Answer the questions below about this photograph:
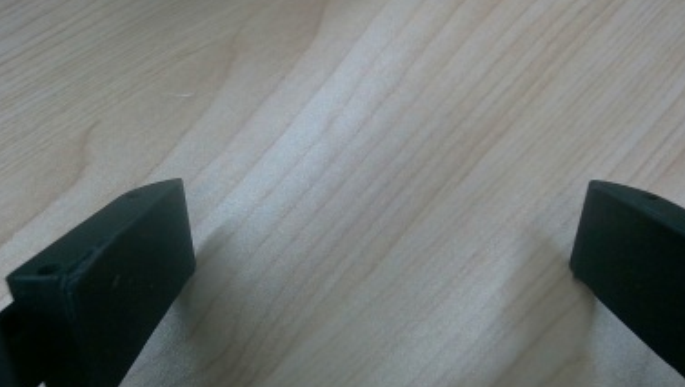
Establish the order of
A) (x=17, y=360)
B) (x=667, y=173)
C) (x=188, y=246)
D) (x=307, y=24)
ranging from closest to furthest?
(x=17, y=360)
(x=188, y=246)
(x=667, y=173)
(x=307, y=24)

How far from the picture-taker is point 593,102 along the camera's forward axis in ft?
0.42

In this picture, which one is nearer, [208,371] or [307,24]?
[208,371]

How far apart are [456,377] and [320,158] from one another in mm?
70

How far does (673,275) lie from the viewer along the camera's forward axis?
6.7cm

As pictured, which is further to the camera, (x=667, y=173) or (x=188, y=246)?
(x=667, y=173)

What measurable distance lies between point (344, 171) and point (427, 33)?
0.06 meters

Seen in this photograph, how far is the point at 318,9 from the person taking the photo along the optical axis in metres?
0.15

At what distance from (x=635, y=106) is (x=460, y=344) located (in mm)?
99

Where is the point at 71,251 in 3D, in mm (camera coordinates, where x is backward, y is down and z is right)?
(-62, 9, -42)

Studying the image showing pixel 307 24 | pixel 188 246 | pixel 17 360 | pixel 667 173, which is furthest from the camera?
pixel 307 24

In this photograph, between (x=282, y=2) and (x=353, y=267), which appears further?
(x=282, y=2)

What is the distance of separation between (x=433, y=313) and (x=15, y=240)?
11.6cm

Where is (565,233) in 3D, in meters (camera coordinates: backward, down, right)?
(-0.110, 0.011, 0.063)

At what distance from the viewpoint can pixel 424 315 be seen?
10.1 centimetres

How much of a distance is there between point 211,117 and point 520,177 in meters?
0.10

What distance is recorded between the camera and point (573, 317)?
10.1cm

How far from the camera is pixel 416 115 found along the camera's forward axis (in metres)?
0.13

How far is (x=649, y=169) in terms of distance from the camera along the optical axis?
0.12m

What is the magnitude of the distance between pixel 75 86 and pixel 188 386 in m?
0.10

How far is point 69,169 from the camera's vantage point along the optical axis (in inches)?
4.68

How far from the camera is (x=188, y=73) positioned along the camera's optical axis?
5.27 inches

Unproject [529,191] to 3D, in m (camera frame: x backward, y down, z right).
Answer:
(-0.115, -0.001, 0.055)
